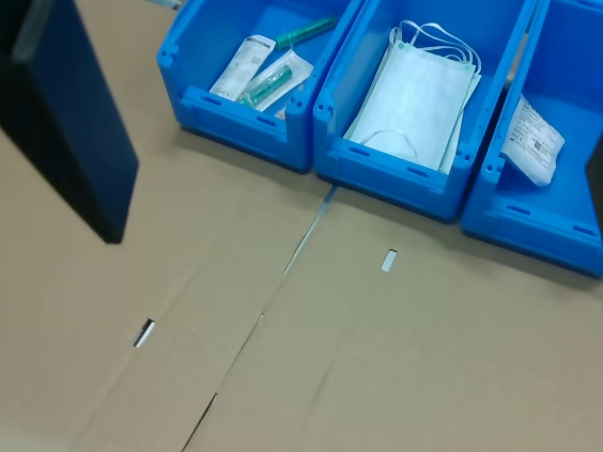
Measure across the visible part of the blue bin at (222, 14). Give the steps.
Real size ~ 15.5 cm
Edge pixels: (172, 25), (325, 75)
Apparent size = sqrt((325 - 172)**2 + (75 - 25)**2) = 161 px
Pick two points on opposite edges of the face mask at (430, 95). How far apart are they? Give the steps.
Real size ~ 10.1 cm
Edge pixels: (376, 75), (463, 108)
Apparent size = sqrt((463 - 376)**2 + (108 - 75)**2) = 93 px
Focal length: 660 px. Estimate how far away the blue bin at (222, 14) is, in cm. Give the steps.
Depth = focal length * real size / apparent size = 660 * 15.5 / 161 = 63.5 cm
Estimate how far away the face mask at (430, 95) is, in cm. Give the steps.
Depth = focal length * real size / apparent size = 660 * 10.1 / 93 = 71.7 cm
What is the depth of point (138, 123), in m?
0.70
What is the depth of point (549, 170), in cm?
66.3
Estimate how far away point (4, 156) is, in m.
0.66
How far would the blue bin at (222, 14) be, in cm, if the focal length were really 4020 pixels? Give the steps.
Depth = focal length * real size / apparent size = 4020 * 15.5 / 161 = 387.0 cm
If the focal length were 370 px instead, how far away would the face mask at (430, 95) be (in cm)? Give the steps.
Depth = focal length * real size / apparent size = 370 * 10.1 / 93 = 40.2 cm
